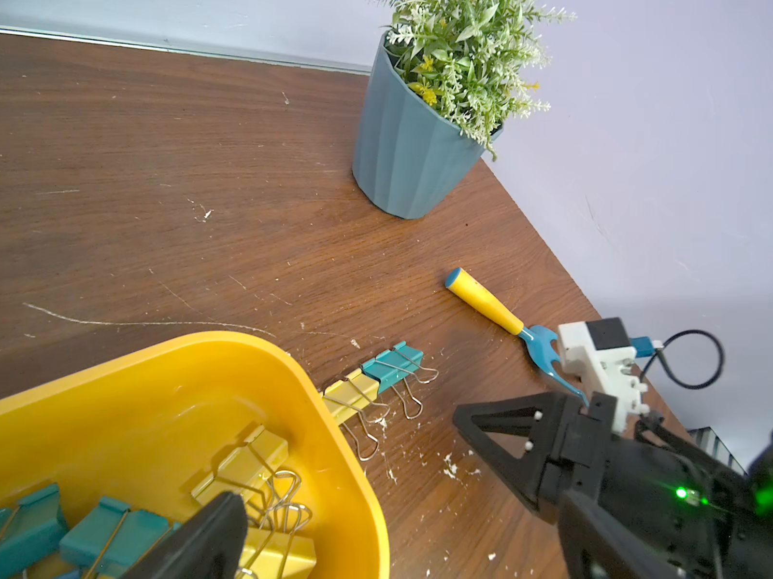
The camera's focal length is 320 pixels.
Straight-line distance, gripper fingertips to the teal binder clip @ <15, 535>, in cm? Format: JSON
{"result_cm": 18.6}
